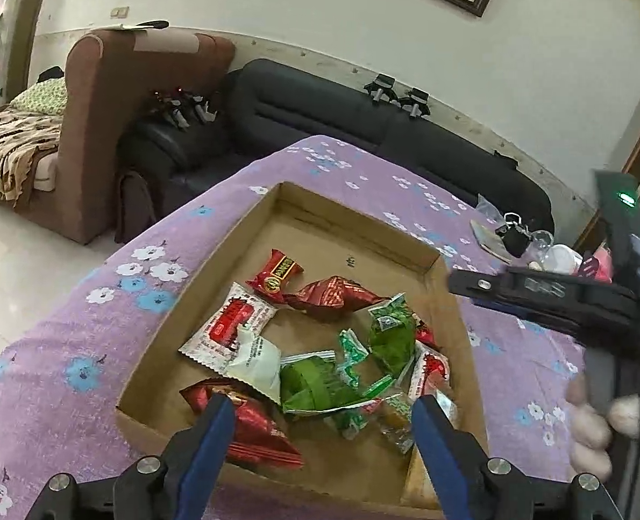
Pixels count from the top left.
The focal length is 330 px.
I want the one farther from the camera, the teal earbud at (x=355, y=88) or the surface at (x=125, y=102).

No teal earbud visible.

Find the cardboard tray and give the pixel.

(x=146, y=372)

